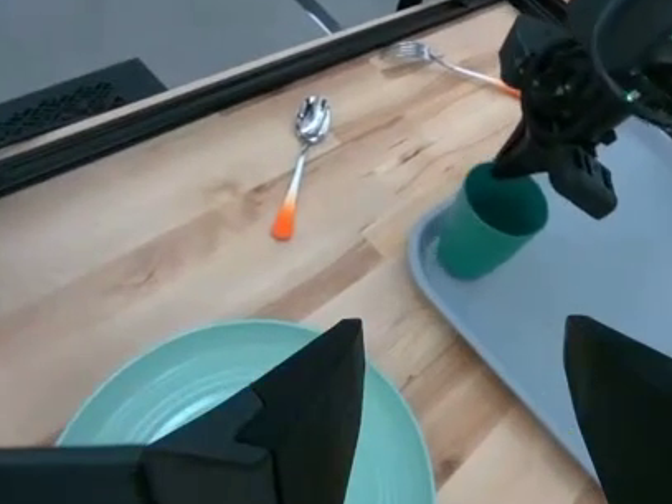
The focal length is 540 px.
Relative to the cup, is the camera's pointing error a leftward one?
Yes
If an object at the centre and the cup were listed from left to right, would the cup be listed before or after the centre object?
After
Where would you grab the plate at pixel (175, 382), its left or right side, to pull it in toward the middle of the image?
Right
